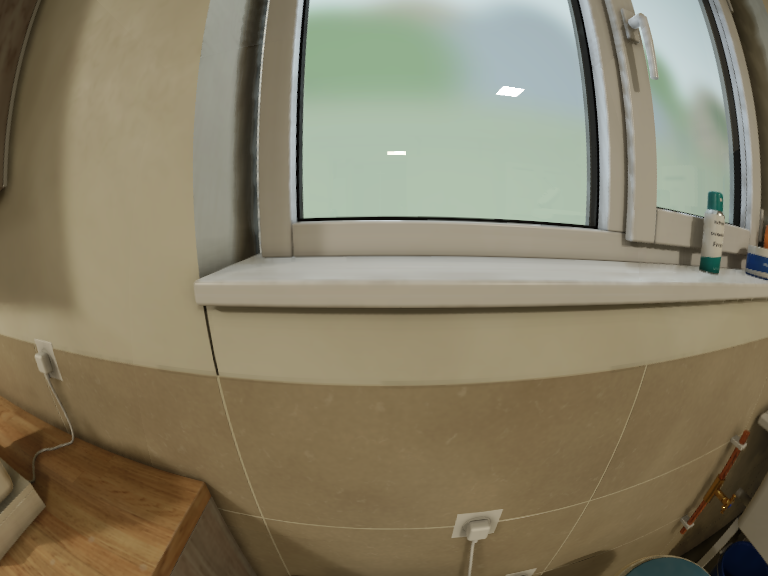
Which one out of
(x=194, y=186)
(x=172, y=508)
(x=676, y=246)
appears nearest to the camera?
(x=194, y=186)

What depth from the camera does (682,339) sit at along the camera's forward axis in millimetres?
351

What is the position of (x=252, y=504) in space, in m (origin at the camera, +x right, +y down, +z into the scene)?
(-0.222, 0.365, 0.431)

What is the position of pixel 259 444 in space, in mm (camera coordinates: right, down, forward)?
(-173, 218, 393)

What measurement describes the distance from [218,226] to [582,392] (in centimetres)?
53.2

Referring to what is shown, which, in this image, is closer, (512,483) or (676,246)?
(512,483)

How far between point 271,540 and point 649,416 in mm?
714

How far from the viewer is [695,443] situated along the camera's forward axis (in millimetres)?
412

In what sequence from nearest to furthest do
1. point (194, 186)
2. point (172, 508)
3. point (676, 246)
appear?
point (194, 186) < point (172, 508) < point (676, 246)

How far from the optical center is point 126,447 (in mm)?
417

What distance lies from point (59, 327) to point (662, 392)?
102.9 centimetres

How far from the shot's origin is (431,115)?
46.4 cm

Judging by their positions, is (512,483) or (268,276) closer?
(268,276)

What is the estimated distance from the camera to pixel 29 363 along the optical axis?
0.388 m

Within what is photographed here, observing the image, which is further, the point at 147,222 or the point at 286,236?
the point at 286,236

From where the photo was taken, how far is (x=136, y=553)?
24.7 cm

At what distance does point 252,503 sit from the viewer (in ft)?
1.413

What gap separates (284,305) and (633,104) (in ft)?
1.975

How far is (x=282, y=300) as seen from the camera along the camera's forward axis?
319 millimetres

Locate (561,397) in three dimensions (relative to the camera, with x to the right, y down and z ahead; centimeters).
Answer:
(23.5, 14.5, 36.9)

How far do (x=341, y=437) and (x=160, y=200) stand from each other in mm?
371

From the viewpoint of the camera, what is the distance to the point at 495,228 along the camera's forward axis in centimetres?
44.0

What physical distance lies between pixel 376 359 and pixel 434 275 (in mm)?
114
